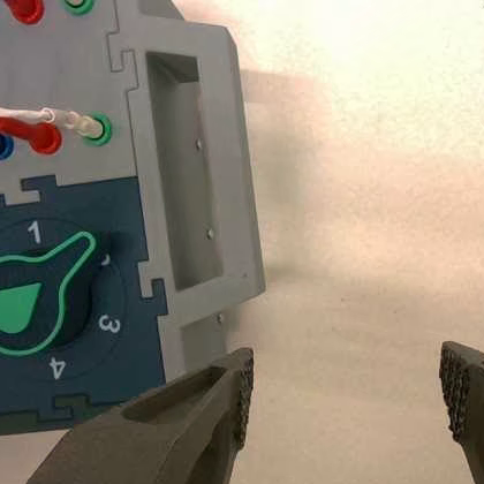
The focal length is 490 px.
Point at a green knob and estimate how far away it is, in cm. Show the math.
Location: (32, 300)
Edges: (26, 256), (55, 344)
Size in the image = √((55 - 26)² + (344 - 256)²) = 93 px
Real size ≈ 4.0 cm
Depth = focal length × real size / size in the image = 490 × 4.0 / 93 = 21.1 cm
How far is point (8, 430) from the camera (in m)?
0.225
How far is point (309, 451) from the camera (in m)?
0.308
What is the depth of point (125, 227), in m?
0.214
